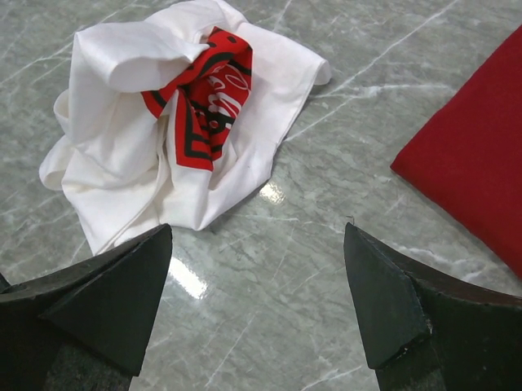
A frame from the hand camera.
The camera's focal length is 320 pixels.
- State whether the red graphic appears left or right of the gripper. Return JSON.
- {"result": "left"}
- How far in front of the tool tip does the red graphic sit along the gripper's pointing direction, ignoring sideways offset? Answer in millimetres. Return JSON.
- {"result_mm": 234}
